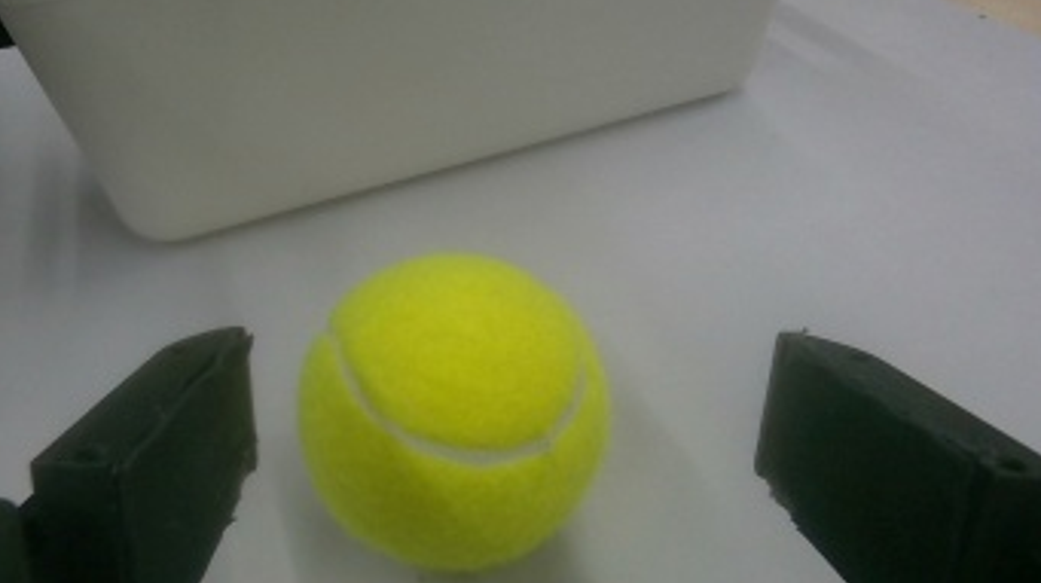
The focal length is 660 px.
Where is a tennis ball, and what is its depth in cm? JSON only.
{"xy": [453, 392], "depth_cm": 11.4}
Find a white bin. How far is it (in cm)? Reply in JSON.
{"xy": [267, 80], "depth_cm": 20.2}
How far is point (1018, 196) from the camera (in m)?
0.23
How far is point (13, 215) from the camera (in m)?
0.26
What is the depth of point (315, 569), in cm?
15.7
